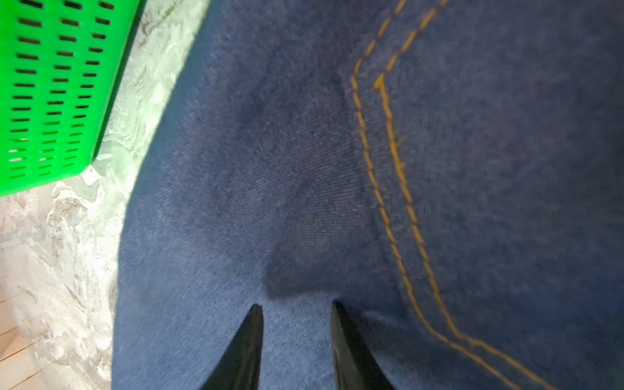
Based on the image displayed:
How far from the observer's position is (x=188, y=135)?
0.119 metres

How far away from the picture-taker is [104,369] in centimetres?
26.7

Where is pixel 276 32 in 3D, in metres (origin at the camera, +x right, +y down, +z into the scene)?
(-0.007, -0.053, 0.078)

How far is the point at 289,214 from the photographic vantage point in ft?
0.338

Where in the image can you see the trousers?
[304, 169]

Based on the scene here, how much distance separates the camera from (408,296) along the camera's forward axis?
88mm

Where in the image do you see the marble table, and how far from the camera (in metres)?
[67,253], 0.249 metres

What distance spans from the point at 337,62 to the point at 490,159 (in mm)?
52

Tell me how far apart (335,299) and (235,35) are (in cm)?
11.5

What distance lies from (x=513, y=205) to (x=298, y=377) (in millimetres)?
119

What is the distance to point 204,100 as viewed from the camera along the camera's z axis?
4.29 inches

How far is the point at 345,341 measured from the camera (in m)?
0.071

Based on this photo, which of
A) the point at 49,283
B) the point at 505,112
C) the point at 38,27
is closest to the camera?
the point at 505,112

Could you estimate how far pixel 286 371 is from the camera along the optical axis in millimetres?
116

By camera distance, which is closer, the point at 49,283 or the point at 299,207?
the point at 299,207

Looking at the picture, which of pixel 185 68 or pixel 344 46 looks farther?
pixel 185 68

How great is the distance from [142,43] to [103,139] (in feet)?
0.267

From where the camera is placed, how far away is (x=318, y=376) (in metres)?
0.109

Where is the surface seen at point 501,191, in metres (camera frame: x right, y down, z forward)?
(0.057, 0.000, 0.061)
